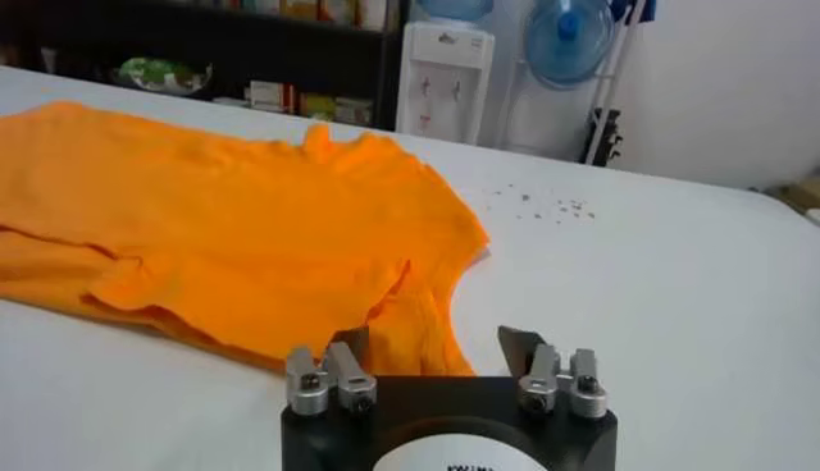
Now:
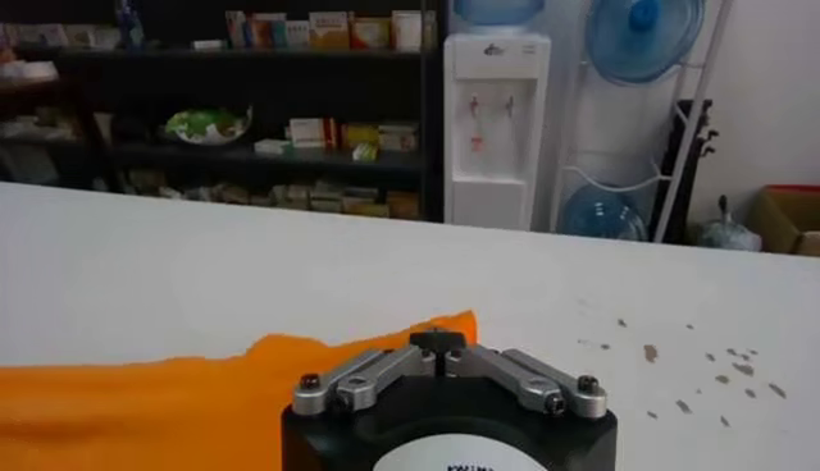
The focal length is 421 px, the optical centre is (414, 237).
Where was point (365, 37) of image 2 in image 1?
[332, 12]
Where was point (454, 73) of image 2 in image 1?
[411, 54]
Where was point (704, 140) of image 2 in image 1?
[611, 143]
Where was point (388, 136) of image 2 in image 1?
[344, 108]
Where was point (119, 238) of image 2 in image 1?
[133, 112]
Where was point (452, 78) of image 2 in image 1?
[409, 59]
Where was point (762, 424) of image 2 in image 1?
[578, 224]
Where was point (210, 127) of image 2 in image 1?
[169, 76]
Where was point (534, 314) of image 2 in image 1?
[456, 177]
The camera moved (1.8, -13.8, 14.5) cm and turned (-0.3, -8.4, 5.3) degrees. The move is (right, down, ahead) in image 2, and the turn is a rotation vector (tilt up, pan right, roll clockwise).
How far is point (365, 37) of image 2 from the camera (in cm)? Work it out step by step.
In image 1: (332, 12)
Lens distortion: small
Corrected for the turn = (332, 12) rotated by (0.3, 8.4, -5.3) degrees = (374, 19)
Parallax in y = 19 - 37 = -18 px
Pixels from centre = 19 - 237 = -218 px
Depth = (focal length * move down - pixels from centre * move ahead) / parallax = (421 * (-13.8) - (-218) * 14.5) / (-18) = (-5809.8 - (-3161)) / (-18) = -2648.8 / (-18) = 147.2 cm
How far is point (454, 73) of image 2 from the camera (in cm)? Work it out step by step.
In image 1: (411, 54)
Lens distortion: small
Corrected for the turn = (411, 54) rotated by (0.3, 8.4, -5.3) degrees = (456, 48)
Parallax in y = 48 - 73 = -25 px
Pixels from centre = 48 - 237 = -189 px
Depth = (focal length * move down - pixels from centre * move ahead) / parallax = (421 * (-13.8) - (-189) * 14.5) / (-25) = (-5809.8 - (-2740.5)) / (-25) = -3069.3 / (-25) = 122.8 cm
